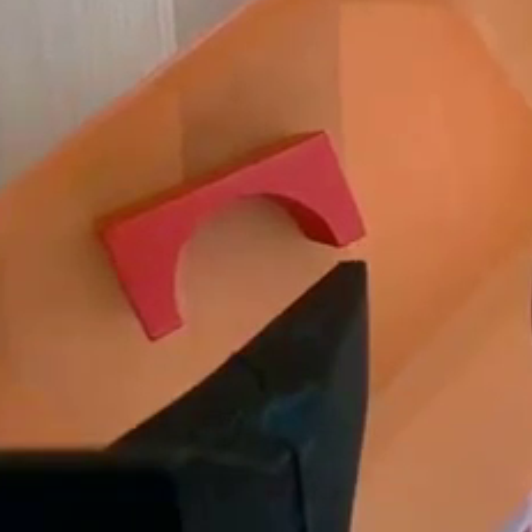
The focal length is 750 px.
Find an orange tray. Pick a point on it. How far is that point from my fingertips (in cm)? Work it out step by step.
Where the fingertips would meet: at (448, 305), depth: about 10.9 cm
Orange tray: at (464, 40), depth: about 24.3 cm
Forward = object depth - fingertip depth = 24.3 - 10.9 = 13.4 cm
Right of the fingertips: about 1.8 cm
Down from the fingertips: about -6.3 cm
Distance = sqrt(forward^2 + right^2 + down^2) = sqrt(13.4^2 + 1.8^2 + (-6.3)^2) = 14.9 cm
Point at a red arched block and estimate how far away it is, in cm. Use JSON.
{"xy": [291, 171], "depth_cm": 18.7}
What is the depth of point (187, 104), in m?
0.208
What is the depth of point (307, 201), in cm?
18.9
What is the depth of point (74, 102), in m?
0.197
